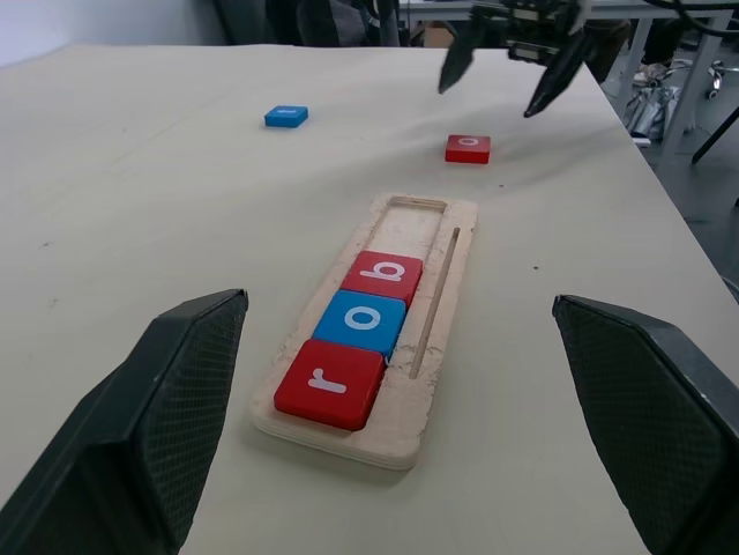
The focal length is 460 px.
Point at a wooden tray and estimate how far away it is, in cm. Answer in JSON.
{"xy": [430, 230], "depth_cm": 24.2}
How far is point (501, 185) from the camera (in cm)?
29.4
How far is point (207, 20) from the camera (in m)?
1.230
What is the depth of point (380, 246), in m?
0.230
